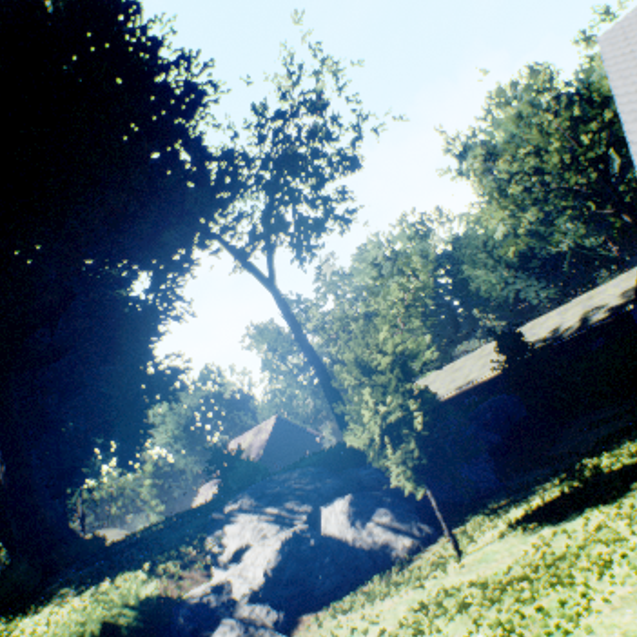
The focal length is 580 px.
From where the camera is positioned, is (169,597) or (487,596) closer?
(487,596)

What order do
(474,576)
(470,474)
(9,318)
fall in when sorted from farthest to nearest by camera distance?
(9,318) > (470,474) > (474,576)

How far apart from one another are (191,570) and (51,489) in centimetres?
3408

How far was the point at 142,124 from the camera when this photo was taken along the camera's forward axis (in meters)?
24.2

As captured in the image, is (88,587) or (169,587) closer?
(169,587)

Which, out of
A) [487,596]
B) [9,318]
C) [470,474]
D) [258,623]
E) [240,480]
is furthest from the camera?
[9,318]

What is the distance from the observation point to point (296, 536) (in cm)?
1364

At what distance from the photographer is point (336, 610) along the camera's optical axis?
39.0 ft

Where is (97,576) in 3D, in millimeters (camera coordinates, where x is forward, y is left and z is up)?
(15940, 6125, -7090)

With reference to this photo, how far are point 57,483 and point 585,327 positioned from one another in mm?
36476

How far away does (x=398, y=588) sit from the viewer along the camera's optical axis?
11.4 metres

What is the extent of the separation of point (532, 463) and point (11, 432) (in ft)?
74.3

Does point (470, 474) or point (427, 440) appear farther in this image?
point (470, 474)

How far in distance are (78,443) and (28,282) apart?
1915 cm

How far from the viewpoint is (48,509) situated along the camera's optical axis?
26.0 meters

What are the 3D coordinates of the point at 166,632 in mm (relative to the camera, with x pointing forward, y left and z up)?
(11676, 3081, -6298)

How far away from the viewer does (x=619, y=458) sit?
14.3 metres

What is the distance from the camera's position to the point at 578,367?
29.3 meters

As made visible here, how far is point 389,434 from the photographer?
464 inches

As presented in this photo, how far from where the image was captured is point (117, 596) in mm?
11770

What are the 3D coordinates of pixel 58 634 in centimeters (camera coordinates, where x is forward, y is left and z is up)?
(1102, 496, -601)

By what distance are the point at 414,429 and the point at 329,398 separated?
14.3m

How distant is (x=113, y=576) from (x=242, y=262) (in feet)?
52.8
